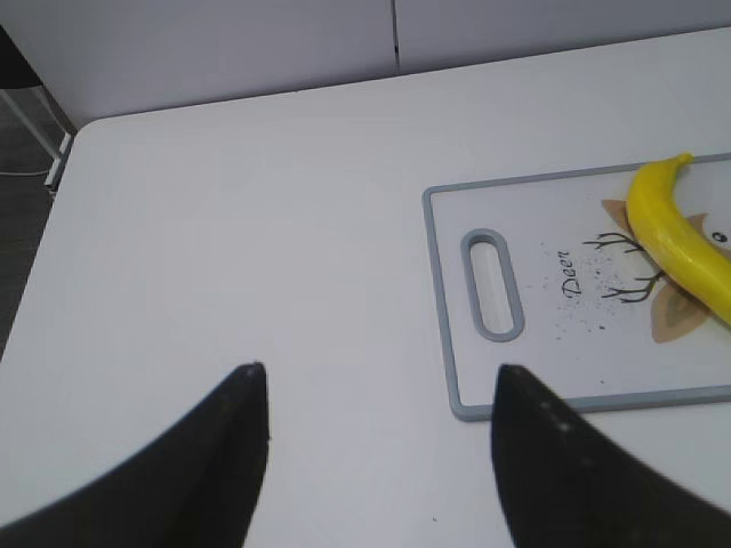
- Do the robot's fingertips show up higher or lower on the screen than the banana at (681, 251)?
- The robot's fingertips are lower in the picture.
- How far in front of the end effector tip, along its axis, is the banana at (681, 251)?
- Roughly 306 mm.
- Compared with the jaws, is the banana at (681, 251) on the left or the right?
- That's right.
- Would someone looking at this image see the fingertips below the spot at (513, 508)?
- No.
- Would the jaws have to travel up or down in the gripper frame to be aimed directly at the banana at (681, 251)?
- Shift down.
